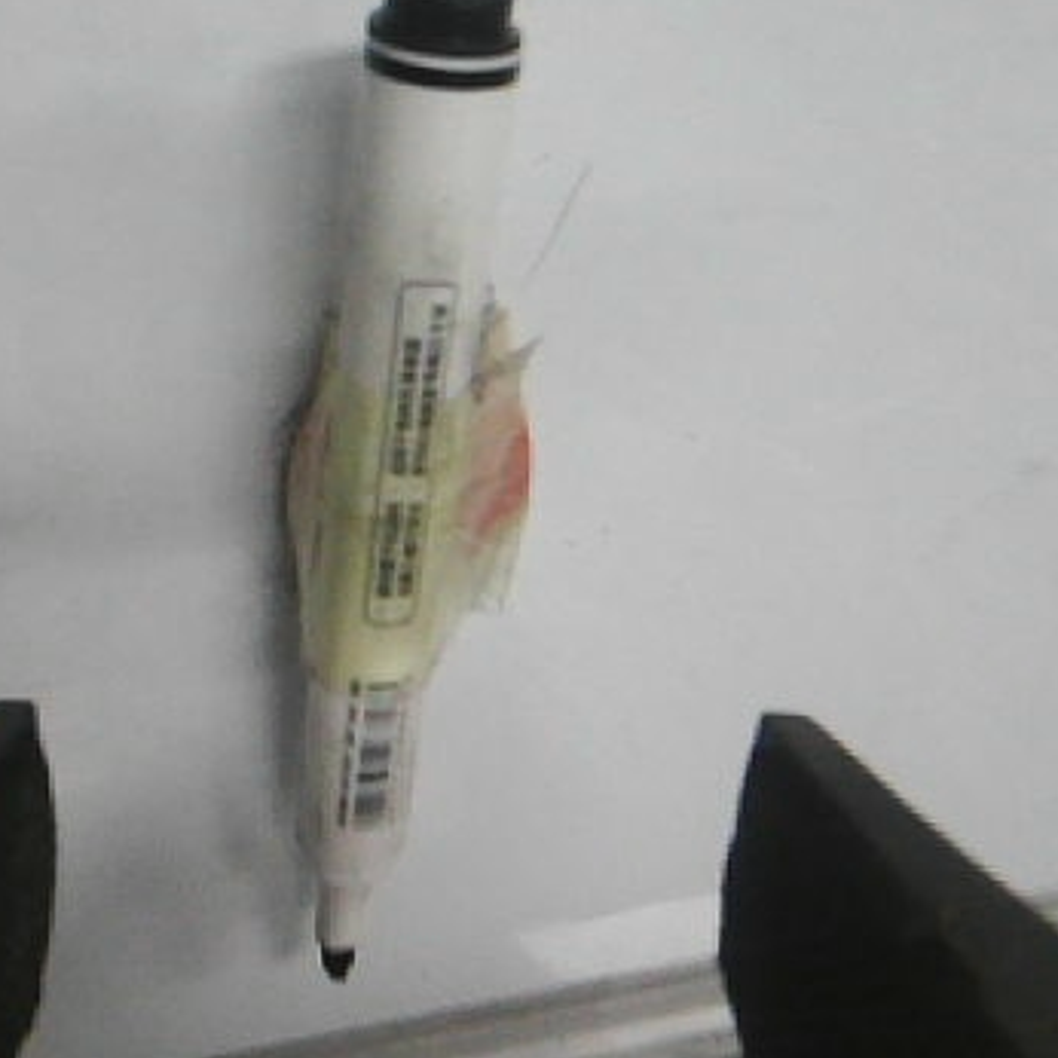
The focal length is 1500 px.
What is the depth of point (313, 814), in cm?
19.0
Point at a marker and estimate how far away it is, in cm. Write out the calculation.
Position in the image: (380, 478)
Edge pixels: (299, 461), (472, 482)
Size in the image = √((472 - 299)² + (482 - 461)²) = 174 px
Physical size ≈ 2.0 cm
Depth = focal length · physical size / size in the image = 1500 · 2.0 / 174 = 17.2 cm
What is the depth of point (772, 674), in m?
0.218
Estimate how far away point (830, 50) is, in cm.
17.6
